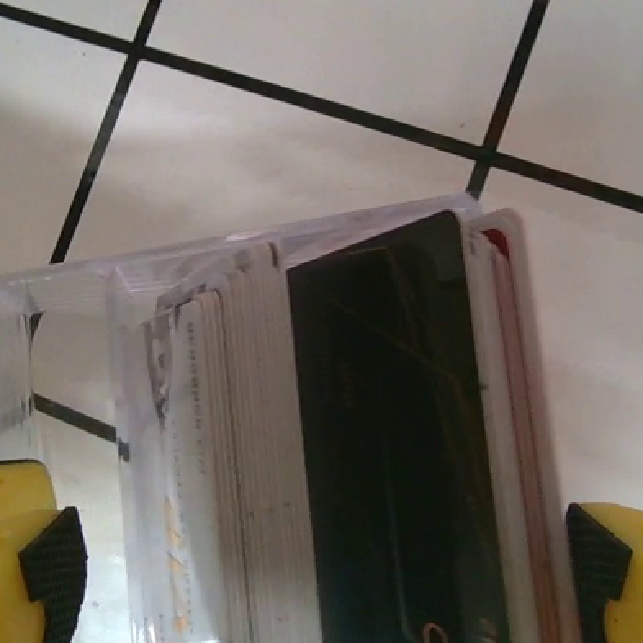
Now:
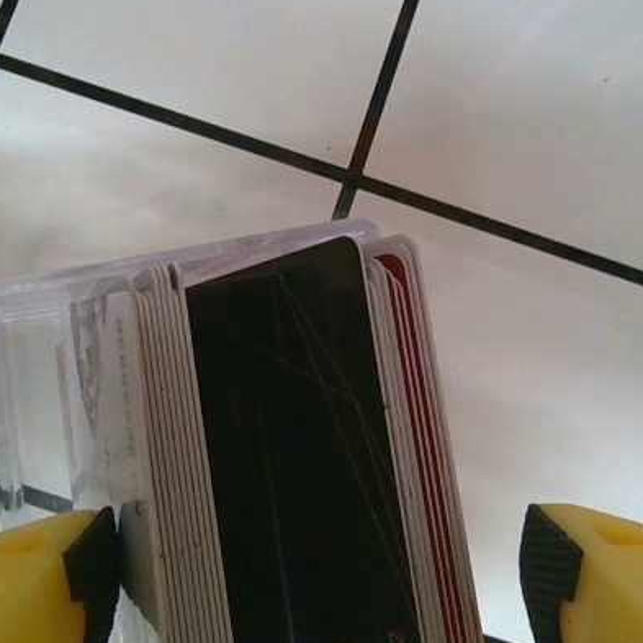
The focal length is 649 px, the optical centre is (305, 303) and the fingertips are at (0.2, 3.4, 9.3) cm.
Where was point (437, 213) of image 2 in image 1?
[576, 190]
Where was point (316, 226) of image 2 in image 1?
[425, 201]
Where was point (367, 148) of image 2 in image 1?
[502, 124]
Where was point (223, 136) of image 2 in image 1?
[355, 117]
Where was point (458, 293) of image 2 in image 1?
[596, 275]
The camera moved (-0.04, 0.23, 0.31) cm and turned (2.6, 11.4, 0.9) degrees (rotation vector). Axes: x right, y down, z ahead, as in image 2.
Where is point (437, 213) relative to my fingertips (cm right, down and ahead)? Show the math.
In image 1: (576, 190)
Lens distortion: small
With the camera's turn undone = (576, 190) rotated by (-2.6, -11.4, -0.9) degrees = (432, 223)
Shift in y = 223 - 213 = 10 px
Pixels from centre = 223 - 303 = -80 px
Depth = (focal length · move down - pixels from centre · move ahead) / shift = (649 · 0.23 - (-80) · 0.31) / 10 = (149.27 - (-24.8)) / 10 = 174.07 / 10 = 17.4 cm
Right of the camera = (x - centre x) · depth / focal length = (437 - 305) · 17.4 / 649 = 3.5 cm
Down from the camera = (y - centre y) · depth / focal length = (213 - 303) · 17.4 / 649 = -2.4 cm
From the fingertips = (right, down, depth) - fingertips = (3.5, -2.4, 17.4) - (0.2, 3.4, 9.3) = (3.3, -5.8, 8.1) cm
If I closed now, would that point be between the fingertips? no
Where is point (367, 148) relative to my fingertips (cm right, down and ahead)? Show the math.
In image 1: (502, 124)
Lens distortion: small
With the camera's turn undone = (502, 124) rotated by (-2.6, -11.4, -0.9) degrees = (363, 160)
Shift in y = 160 - 148 = 12 px
Pixels from centre = 160 - 303 = -143 px
Depth = (focal length · move down - pixels from centre · move ahead) / shift = (649 · 0.23 - (-143) · 0.31) / 12 = (149.27 - (-44.33)) / 12 = 193.6 / 12 = 16.1 cm
Right of the camera = (x - centre x) · depth / focal length = (367 - 305) · 16.1 / 649 = 1.5 cm
Down from the camera = (y - centre y) · depth / focal length = (148 - 303) · 16.1 / 649 = -3.8 cm
From the fingertips = (right, down, depth) - fingertips = (1.5, -3.8, 16.1) - (0.2, 3.4, 9.3) = (1.3, -7.2, 6.8) cm
If I closed now, would that point be between the fingertips? no
